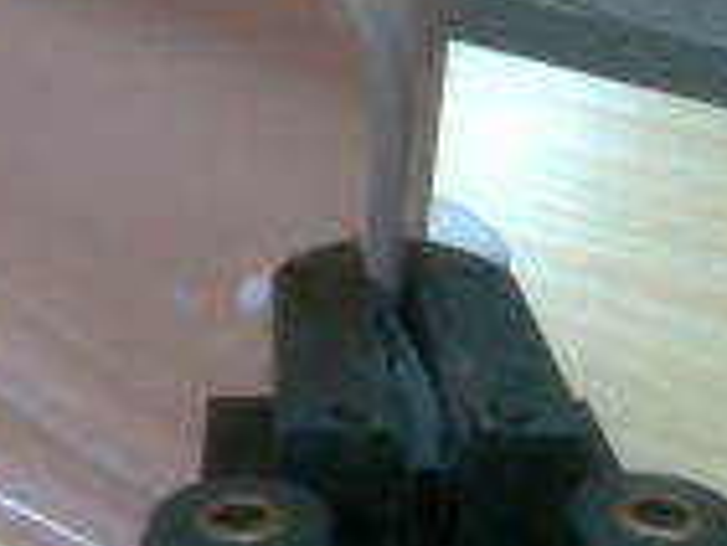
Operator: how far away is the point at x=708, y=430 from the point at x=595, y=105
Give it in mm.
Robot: 177 millimeters
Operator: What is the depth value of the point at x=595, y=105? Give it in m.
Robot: 0.513 meters
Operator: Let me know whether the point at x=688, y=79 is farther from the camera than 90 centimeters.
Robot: Yes
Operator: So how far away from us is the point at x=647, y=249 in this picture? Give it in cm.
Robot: 45.1 centimeters
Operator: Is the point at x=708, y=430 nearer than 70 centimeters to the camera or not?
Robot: Yes
